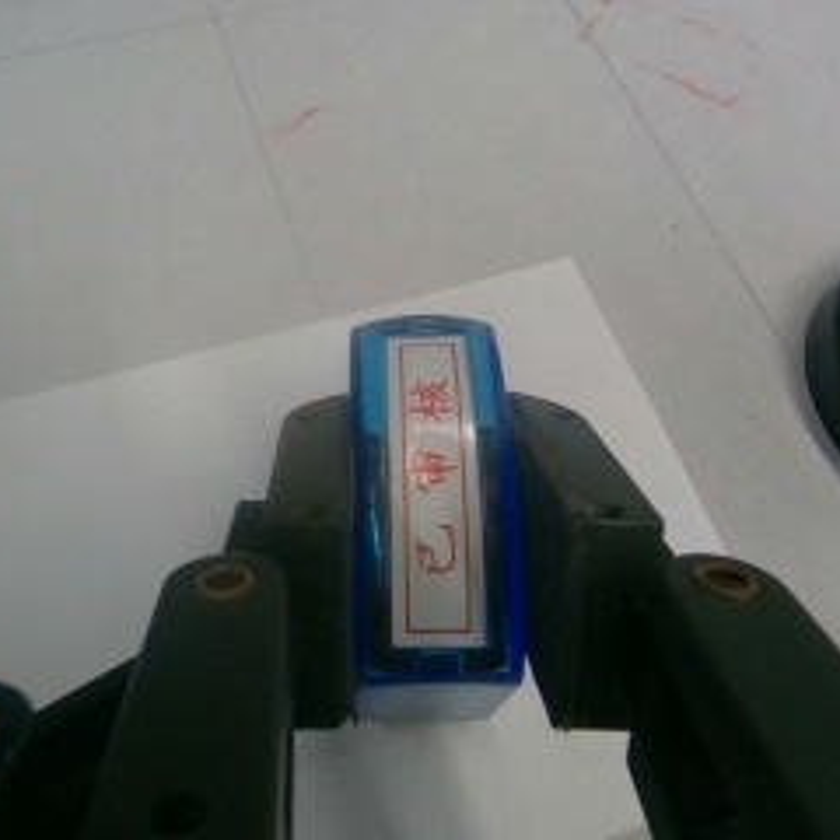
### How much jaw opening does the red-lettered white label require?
0.010 m

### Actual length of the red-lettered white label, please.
0.037 m

